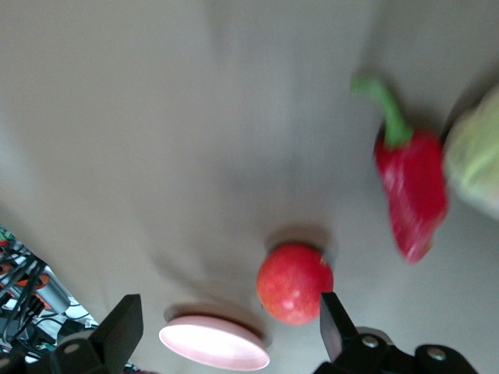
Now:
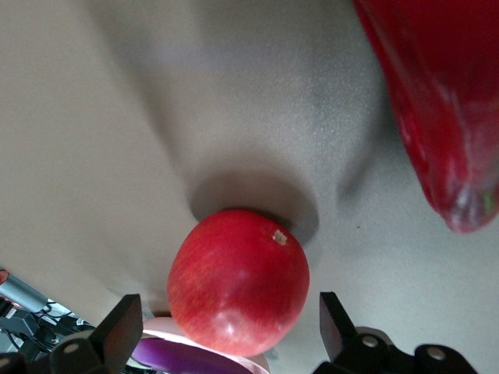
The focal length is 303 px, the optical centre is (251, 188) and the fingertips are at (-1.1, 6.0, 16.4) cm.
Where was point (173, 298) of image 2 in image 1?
[268, 290]
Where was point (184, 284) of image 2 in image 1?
[278, 283]
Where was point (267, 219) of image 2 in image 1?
[313, 248]
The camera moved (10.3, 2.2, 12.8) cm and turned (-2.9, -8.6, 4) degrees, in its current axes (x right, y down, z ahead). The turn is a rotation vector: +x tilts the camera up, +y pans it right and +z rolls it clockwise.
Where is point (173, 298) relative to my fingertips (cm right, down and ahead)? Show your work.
Match in image 1: (268, 290)
Lens distortion: small
Without the rotation = (268, 290) rotated by (2.9, 8.6, -4) degrees = (320, 272)
Shift in x = 320 - 173 = 147 px
Pixels from centre = 320 - 251 = 69 px
Depth = (focal length × move right - pixels from centre × move ahead) / shift = (303 × 10.3 - 69 × 12.8) / 147 = (3120.9 - 883.2) / 147 = 2237.7 / 147 = 15.2 cm
Right of the camera = (x - centre x) × depth / focal length = (173 - 251) × 15.2 / 303 = -3.9 cm
Down from the camera = (y - centre y) × depth / focal length = (298 - 188) × 15.2 / 303 = 5.5 cm
Offset = (right, down, depth) - fingertips = (-3.9, 5.5, 15.2) - (-1.1, 6.0, 16.4) = (-2.8, -0.5, -1.2) cm
Would the fingertips close on that exact spot? maybe
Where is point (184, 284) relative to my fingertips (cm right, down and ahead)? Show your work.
Match in image 1: (278, 283)
Lens distortion: small
Without the rotation = (278, 283) rotated by (2.9, 8.6, -4) degrees = (330, 265)
Shift in x = 330 - 184 = 146 px
Pixels from centre = 330 - 251 = 79 px
Depth = (focal length × move right - pixels from centre × move ahead) / shift = (303 × 10.3 - 79 × 12.8) / 146 = (3120.9 - 1011.2) / 146 = 2109.7 / 146 = 14.4 cm
Right of the camera = (x - centre x) × depth / focal length = (184 - 251) × 14.4 / 303 = -3.2 cm
Down from the camera = (y - centre y) × depth / focal length = (284 - 188) × 14.4 / 303 = 4.6 cm
Offset = (right, down, depth) - fingertips = (-3.2, 4.6, 14.4) - (-1.1, 6.0, 16.4) = (-2.1, -1.4, -2.0) cm
Would the fingertips close on that exact spot? maybe
